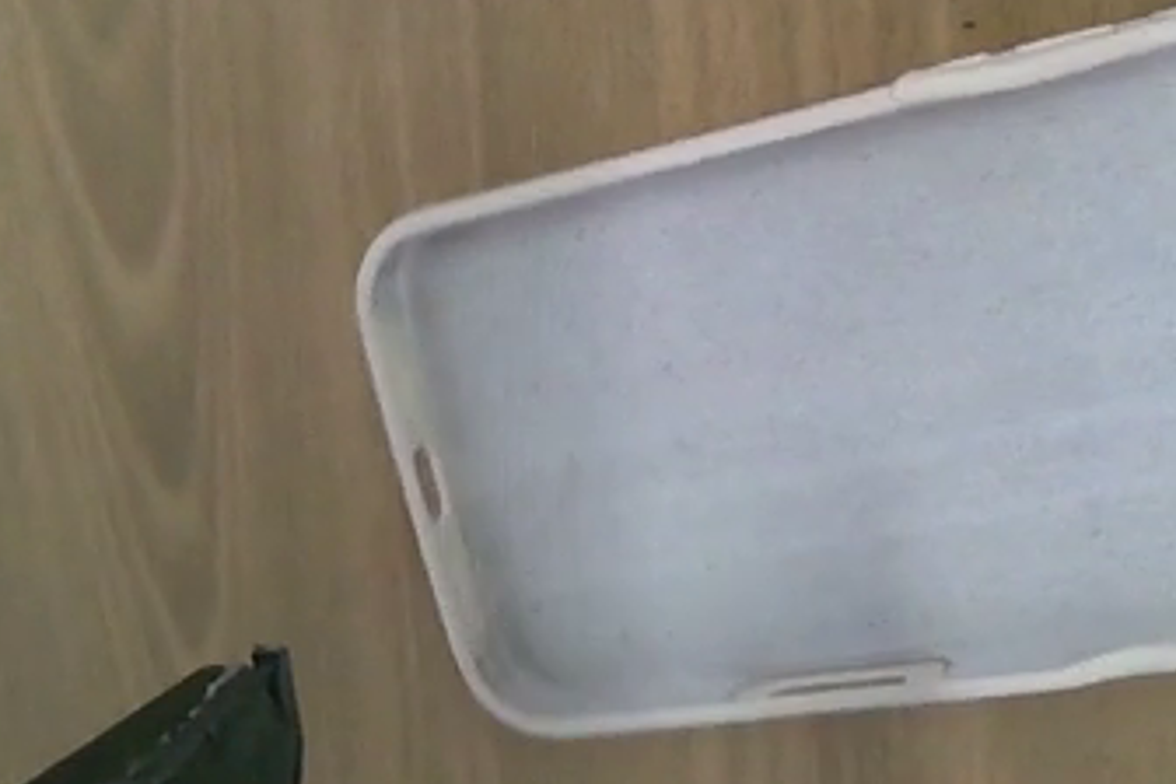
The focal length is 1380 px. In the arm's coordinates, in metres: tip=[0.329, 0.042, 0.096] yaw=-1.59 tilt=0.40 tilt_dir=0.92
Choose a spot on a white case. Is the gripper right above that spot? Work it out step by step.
White case: pixel (869, 400)
Spot straight below the gripper: (973, 387)
Gap right in the image ~ -0.013 m
Gap up in the image ~ -0.003 m
Image right, in the arm's axes = (cos(yaw), sin(yaw)) = (cos(-1.59), sin(-1.59)) = (-0.019, -1.000)
Image up, in the arm's axes = (-sin(yaw), cos(yaw)) = (1.000, -0.019)
Move = gap right * image right + gap up * image up = -0.013 * (-0.019, -1.000) + (-0.003) * (1.000, -0.019) = (-0.003, 0.013) m
Goal = tip + move = (0.329, 0.042) + (-0.003, 0.013) = (0.326, 0.055) m
Length of the move = sqrt((-0.003)**2 + 0.013**2) = 0.013 m
Lined up (within 0.02 m)? 0.013 < 0.02, so yes
